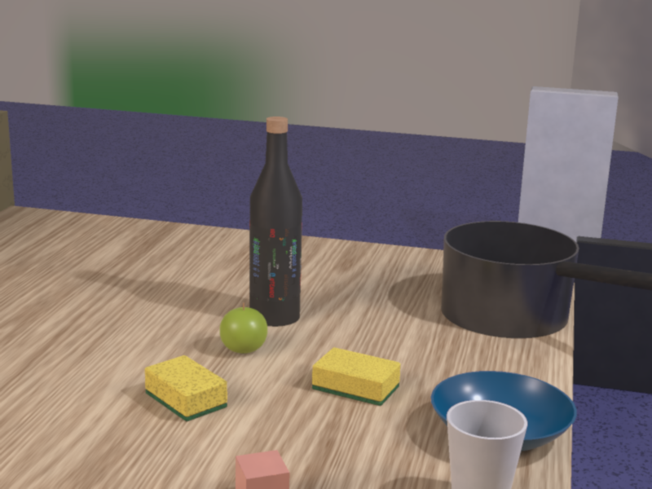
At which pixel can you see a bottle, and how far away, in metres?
[275, 234], 1.449 metres

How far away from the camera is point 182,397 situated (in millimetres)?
1218

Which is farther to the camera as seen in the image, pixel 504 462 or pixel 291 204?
pixel 291 204

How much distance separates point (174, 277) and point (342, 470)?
631 mm

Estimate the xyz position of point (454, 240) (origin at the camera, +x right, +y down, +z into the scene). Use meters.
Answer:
(0.200, -0.006, 1.595)

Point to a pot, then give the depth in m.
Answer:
[517, 287], 1.452 m

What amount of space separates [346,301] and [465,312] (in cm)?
19.9

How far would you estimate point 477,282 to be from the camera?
1470mm

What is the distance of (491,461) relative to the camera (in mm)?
1025

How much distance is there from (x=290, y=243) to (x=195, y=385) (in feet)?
0.998

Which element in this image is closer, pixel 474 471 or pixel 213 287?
pixel 474 471

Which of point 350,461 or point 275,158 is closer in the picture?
point 350,461

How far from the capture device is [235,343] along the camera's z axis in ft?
4.526

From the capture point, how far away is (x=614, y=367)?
284.8cm

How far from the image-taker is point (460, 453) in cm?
103.7

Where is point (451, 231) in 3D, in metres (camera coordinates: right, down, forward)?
(0.193, -0.021, 1.579)

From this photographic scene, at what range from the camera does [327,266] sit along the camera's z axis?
1741 millimetres

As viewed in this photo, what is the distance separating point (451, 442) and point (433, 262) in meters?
0.744

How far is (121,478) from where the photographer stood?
1.106 m

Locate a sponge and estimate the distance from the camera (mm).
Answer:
(186, 388), 1229 mm
